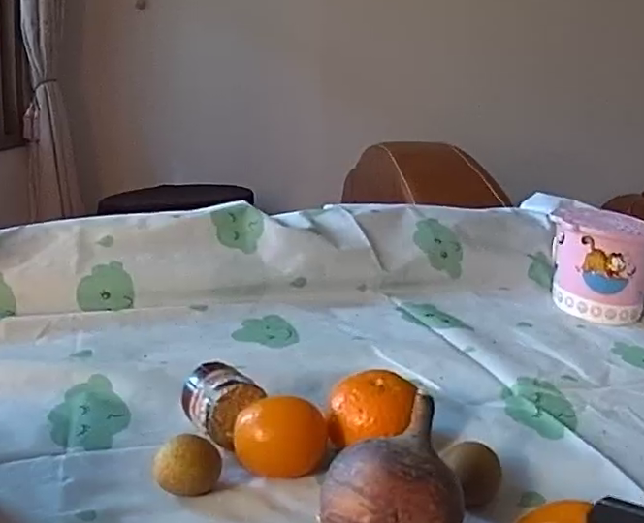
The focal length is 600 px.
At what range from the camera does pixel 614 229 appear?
18.11 inches

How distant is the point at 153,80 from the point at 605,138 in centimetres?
206.0

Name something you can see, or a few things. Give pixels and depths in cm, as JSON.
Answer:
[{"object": "small jar", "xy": [220, 404], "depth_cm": 24.5}, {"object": "brown gourd-shaped fruit", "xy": [390, 496], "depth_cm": 17.1}, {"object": "pink cartoon cup", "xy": [603, 271], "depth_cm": 45.7}]

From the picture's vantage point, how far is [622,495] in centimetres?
22.3

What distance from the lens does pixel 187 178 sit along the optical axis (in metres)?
2.601

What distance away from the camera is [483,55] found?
2.495 m

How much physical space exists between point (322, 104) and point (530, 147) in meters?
0.947

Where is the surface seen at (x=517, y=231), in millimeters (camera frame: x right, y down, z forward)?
(194, -37, 575)

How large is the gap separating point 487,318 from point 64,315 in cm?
31.7

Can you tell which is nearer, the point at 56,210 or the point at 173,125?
the point at 56,210

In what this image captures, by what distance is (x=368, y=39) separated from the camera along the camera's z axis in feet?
8.130

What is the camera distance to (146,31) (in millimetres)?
2435

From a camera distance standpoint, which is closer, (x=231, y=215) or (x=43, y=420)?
(x=43, y=420)

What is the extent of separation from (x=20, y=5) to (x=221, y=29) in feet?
2.798

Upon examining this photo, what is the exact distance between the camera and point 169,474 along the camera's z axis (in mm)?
214

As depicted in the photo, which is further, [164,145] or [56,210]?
[164,145]

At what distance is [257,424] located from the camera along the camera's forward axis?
23.1cm

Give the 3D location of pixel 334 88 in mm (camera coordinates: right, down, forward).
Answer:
(63, -765, 2530)
